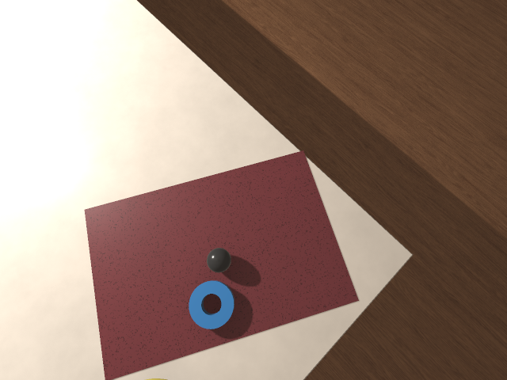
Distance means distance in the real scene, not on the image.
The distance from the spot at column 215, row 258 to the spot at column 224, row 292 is 5.8 centimeters.
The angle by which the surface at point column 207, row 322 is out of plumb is 90 degrees.
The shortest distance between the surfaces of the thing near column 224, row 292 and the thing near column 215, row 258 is 1.4 centimeters.
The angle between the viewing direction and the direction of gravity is 16 degrees.
